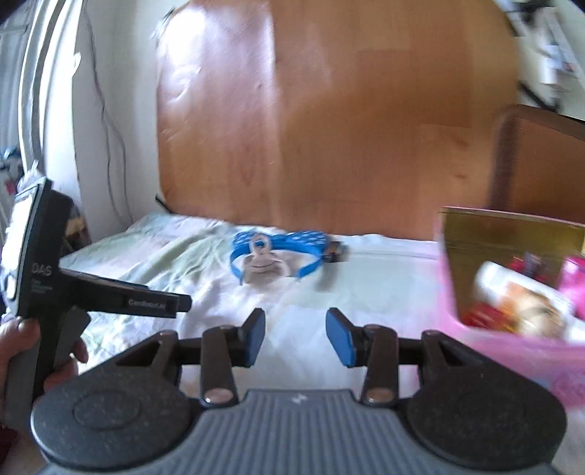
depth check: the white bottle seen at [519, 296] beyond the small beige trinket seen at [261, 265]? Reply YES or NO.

NO

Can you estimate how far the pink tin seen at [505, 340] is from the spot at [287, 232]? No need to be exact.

Somewhere around 44 cm.

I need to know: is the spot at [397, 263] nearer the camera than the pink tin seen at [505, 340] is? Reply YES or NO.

NO

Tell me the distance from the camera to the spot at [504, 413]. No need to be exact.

Depth: 4 cm.

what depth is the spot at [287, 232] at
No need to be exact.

53 cm, roughly.

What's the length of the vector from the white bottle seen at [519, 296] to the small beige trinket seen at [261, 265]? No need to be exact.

Somewhere around 30 cm.

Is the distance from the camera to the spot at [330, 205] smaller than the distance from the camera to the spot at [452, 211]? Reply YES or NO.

NO

